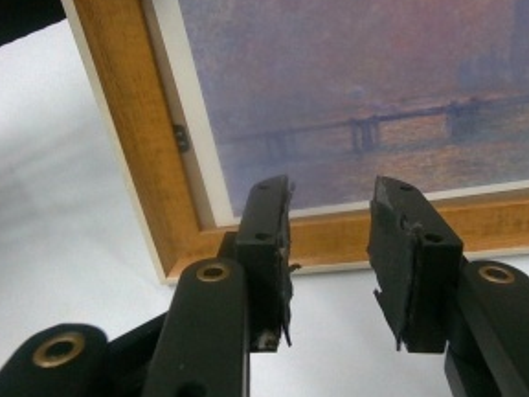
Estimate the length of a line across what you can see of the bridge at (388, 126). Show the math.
Physical size: about 1.6 cm
Edge pixels: (386, 114), (392, 147)
Size in the image = sqrt((392 - 386)^2 + (147 - 114)^2) = 34 px
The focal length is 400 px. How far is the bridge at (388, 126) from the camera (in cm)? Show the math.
Depth = focal length * physical size / size in the image = 400 * 1.6 / 34 = 18.8 cm
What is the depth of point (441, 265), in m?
0.07
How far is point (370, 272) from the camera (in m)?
0.22
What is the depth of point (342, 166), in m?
0.20
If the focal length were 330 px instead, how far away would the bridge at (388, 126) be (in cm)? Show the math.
Depth = focal length * physical size / size in the image = 330 * 1.6 / 34 = 15.5 cm
